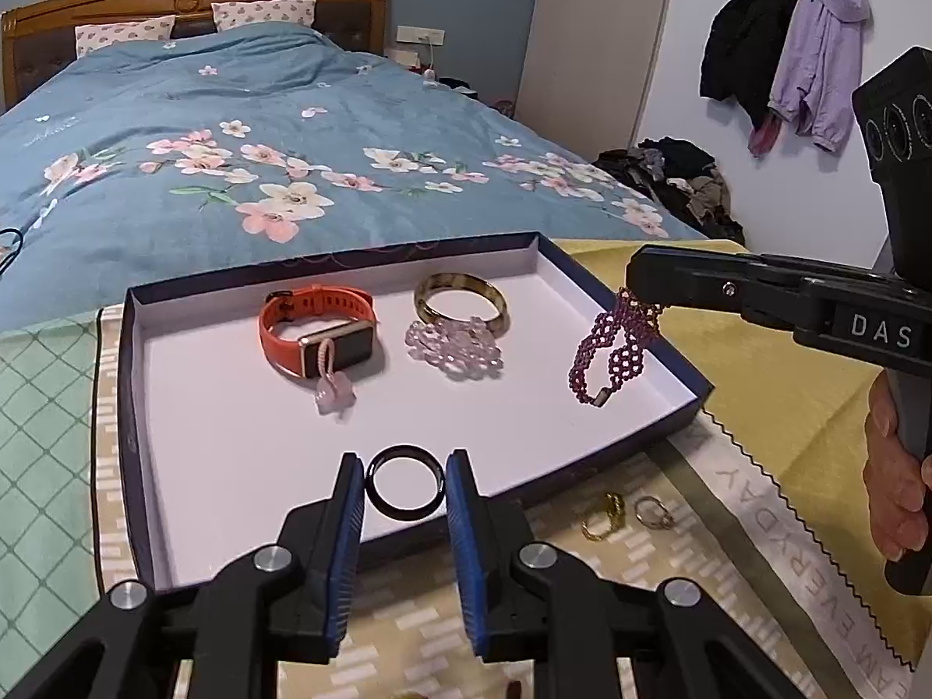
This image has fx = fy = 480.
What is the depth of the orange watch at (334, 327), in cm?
25.6
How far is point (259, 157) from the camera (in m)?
0.71
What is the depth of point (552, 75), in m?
2.16
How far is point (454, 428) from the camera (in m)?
0.24
